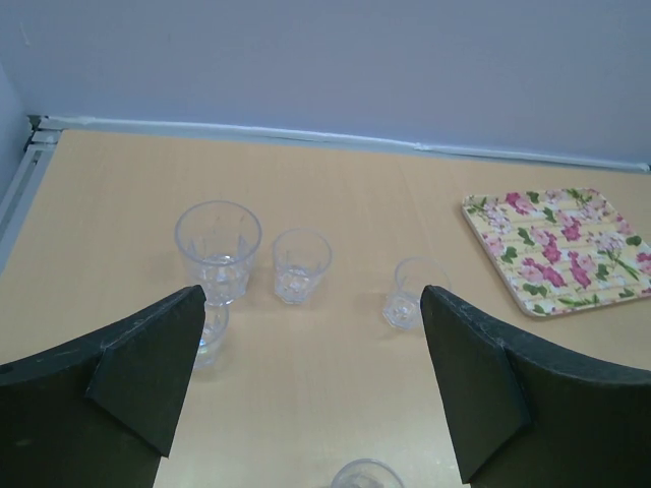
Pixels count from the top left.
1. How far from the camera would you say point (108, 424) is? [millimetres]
87 millimetres.
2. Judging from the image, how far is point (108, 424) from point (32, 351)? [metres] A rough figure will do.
0.37 metres.
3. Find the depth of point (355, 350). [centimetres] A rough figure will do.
44 centimetres.
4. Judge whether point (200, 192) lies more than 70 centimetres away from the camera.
No.
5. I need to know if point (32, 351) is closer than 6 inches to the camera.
No.
